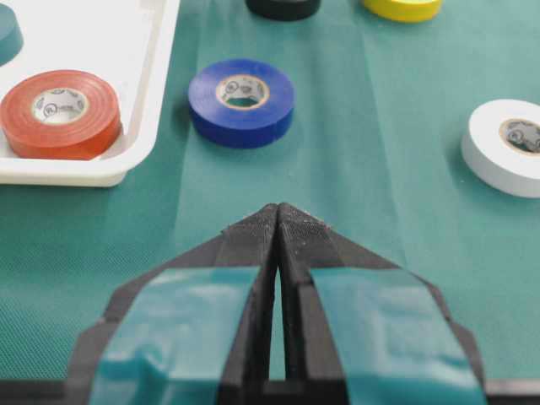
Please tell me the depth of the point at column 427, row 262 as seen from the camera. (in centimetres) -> 31.4 cm
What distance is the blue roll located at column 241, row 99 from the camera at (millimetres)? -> 395 mm
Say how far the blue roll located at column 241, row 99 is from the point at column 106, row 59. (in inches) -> 4.4 in
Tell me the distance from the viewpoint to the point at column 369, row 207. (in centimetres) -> 33.8 cm
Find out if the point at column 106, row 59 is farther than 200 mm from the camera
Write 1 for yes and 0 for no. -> 1
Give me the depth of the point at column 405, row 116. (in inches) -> 15.6 in
